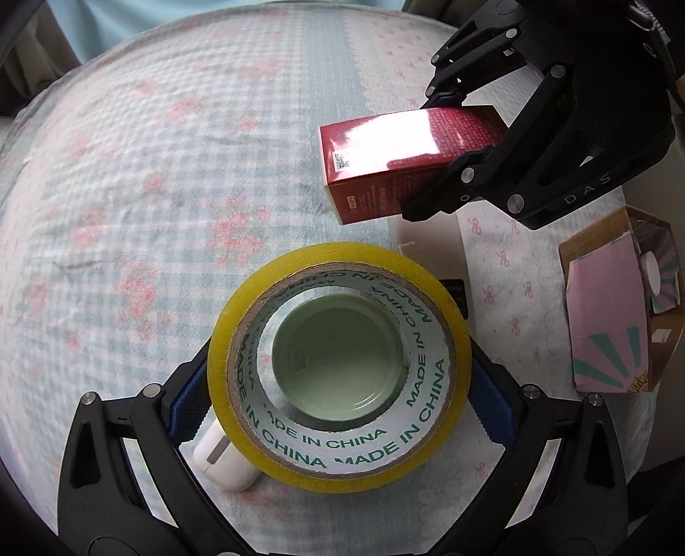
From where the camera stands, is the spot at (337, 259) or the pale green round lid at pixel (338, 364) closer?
The spot at (337, 259)
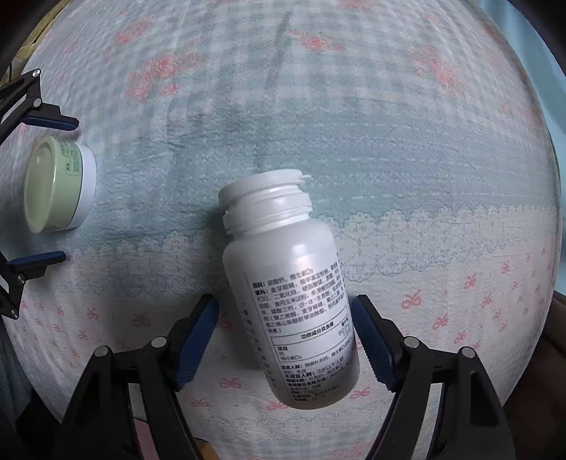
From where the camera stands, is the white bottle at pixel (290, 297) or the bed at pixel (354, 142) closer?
The white bottle
